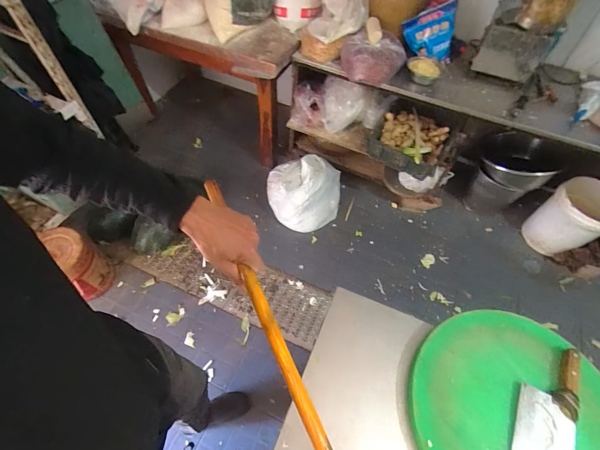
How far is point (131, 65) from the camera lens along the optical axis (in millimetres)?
1827

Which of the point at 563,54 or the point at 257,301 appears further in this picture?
the point at 563,54

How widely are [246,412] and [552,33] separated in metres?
1.933

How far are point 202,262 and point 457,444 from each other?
1.388m

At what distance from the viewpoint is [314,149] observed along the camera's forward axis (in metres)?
1.922

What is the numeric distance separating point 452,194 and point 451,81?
711mm

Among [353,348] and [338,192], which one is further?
[338,192]

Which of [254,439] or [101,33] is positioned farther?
[101,33]

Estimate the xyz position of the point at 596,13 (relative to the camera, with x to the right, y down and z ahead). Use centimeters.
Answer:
(118.8, -84.8, 124.0)

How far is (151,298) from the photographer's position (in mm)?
1550

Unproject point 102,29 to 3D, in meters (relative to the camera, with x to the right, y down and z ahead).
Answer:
(-1.001, -0.991, 1.569)

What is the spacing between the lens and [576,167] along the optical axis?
4.981ft

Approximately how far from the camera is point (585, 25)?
128.8 centimetres

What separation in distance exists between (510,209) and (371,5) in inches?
54.39

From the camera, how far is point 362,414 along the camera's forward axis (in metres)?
0.648

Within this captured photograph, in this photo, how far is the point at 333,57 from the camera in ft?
4.644

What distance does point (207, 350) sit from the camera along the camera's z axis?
1.426 m

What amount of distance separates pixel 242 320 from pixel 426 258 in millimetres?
1035

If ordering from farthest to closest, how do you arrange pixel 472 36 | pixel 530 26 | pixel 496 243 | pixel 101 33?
pixel 496 243 → pixel 101 33 → pixel 472 36 → pixel 530 26

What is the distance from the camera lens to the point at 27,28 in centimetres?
108.7

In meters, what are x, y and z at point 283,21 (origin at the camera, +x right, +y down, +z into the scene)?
(-0.077, -0.935, 1.426)

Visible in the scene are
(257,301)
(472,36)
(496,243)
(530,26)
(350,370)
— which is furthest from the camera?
(496,243)

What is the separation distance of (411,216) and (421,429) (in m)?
1.452
